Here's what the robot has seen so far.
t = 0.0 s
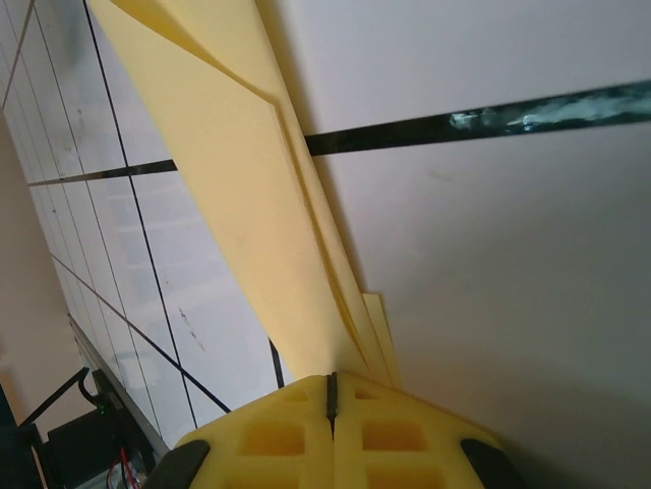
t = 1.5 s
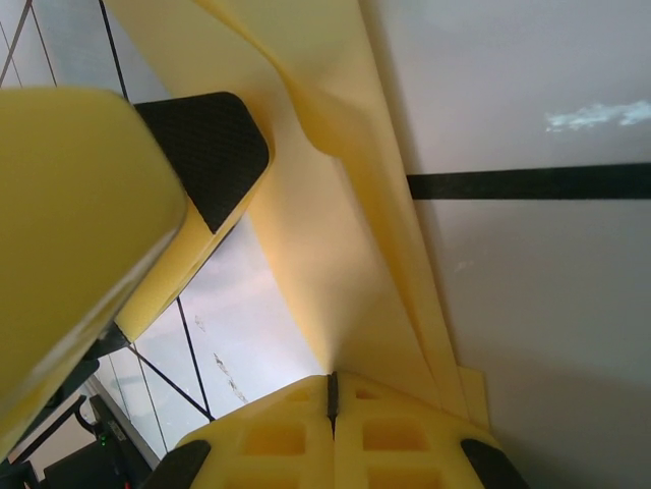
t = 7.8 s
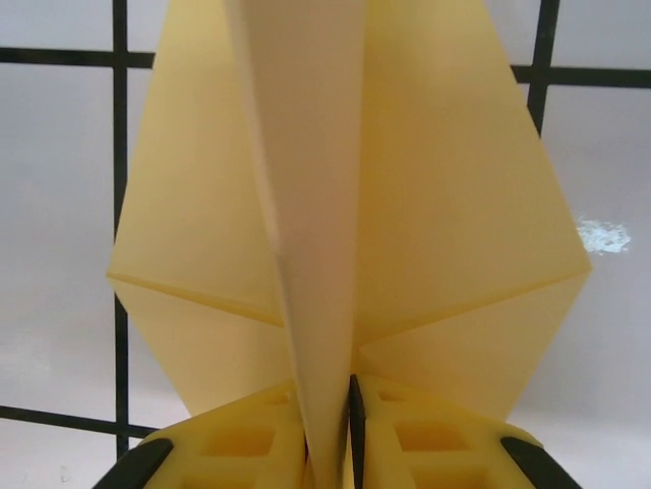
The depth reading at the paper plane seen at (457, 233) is ninety-four millimetres.
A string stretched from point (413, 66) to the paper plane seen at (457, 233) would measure thirty-nine millimetres.
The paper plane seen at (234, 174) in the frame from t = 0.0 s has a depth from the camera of ninety-eight millimetres.
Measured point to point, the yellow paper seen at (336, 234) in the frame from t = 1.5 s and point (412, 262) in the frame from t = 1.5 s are eighteen millimetres apart.
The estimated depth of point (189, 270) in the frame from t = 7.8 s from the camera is one hundred one millimetres.
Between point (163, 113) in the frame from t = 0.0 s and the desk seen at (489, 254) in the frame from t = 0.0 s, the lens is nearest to the desk seen at (489, 254) in the frame from t = 0.0 s.
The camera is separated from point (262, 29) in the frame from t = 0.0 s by seventy-eight millimetres.
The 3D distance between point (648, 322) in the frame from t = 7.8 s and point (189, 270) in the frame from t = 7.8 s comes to one hundred ten millimetres.
